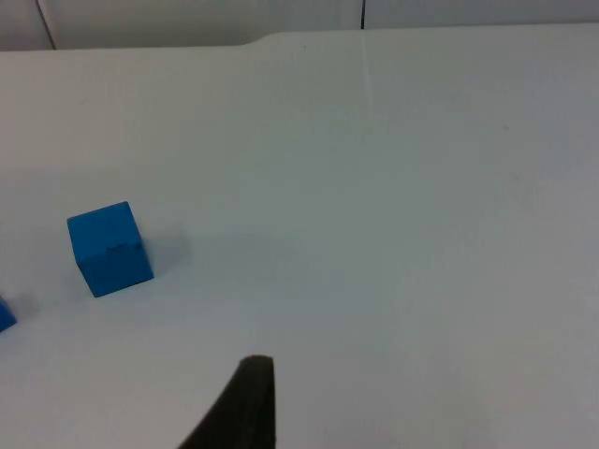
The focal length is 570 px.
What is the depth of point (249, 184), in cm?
55.2
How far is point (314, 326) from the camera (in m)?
0.45
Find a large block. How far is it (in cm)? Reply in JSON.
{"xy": [109, 247], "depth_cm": 43.6}
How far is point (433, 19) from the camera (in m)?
0.73
